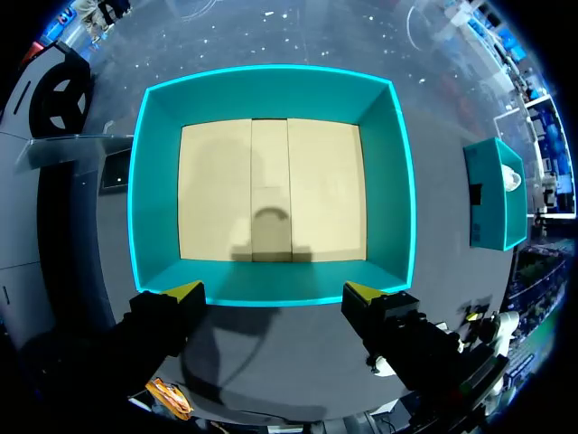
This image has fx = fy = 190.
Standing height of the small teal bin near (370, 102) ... 13.4 cm
